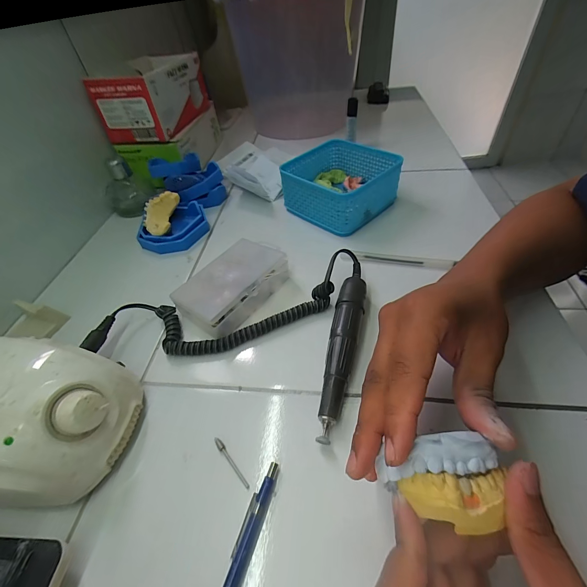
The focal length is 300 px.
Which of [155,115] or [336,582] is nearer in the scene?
[336,582]

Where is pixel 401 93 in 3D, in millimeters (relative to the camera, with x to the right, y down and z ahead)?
(301, -560, 841)

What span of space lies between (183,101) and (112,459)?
0.53 metres

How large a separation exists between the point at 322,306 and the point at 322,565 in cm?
20.3

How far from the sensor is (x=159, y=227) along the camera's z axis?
408 mm

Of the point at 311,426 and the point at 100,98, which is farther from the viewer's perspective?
the point at 100,98

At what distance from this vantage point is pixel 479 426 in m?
0.16

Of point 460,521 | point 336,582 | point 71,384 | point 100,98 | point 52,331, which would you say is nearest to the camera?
point 460,521

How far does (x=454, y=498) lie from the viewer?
0.14 metres

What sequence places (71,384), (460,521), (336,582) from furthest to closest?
(71,384) > (336,582) > (460,521)

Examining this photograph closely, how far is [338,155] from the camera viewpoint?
1.582ft

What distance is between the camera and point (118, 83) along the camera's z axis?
41.5 centimetres

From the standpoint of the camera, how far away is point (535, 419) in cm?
23.5

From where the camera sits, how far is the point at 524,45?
1.63 metres

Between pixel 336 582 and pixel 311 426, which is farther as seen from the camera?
pixel 311 426

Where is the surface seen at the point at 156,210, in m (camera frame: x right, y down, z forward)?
(-0.194, -0.118, 0.426)

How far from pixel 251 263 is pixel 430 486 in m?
0.26

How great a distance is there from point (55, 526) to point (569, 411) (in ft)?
1.30

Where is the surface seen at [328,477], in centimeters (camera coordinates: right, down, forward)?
(2.5, 13.3, 21.8)

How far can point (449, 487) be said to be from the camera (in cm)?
14.4

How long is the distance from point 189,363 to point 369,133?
0.78m

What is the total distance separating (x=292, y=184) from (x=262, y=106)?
0.59 metres

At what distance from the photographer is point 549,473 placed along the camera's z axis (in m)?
0.22
